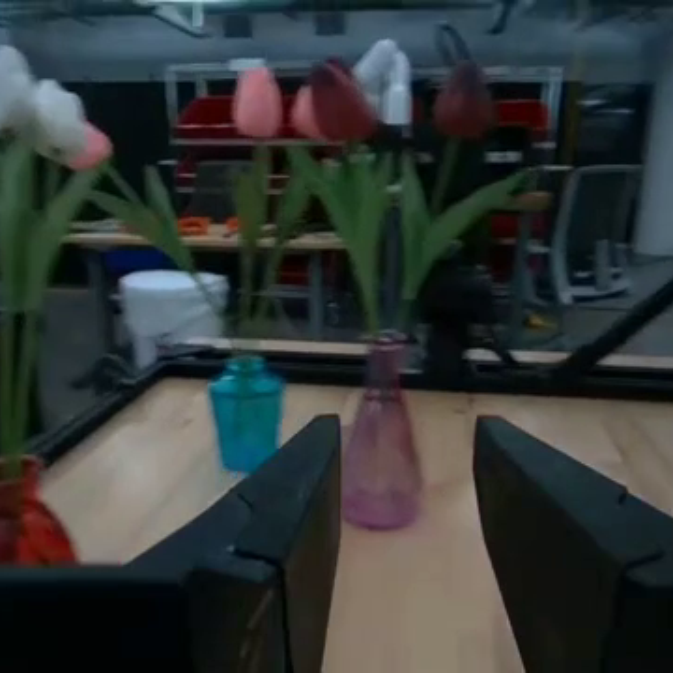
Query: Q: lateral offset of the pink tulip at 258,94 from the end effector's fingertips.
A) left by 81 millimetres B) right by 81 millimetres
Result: A
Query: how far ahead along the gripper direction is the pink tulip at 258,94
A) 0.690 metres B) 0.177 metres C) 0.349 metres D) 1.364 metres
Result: C
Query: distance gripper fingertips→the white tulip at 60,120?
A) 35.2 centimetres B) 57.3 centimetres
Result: A
